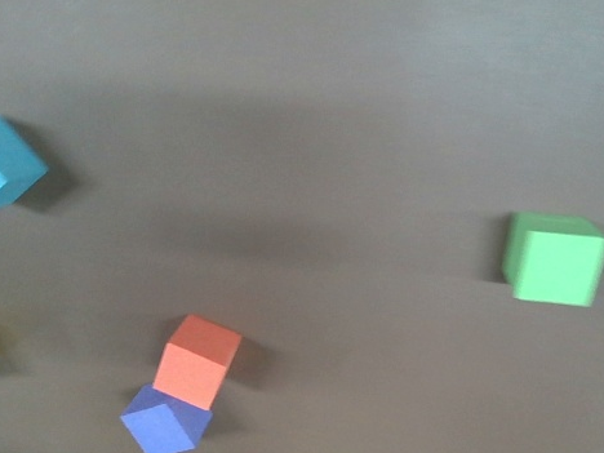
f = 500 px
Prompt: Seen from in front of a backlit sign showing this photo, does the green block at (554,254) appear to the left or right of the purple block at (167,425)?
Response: right

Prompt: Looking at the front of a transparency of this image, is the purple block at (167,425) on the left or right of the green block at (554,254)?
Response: left

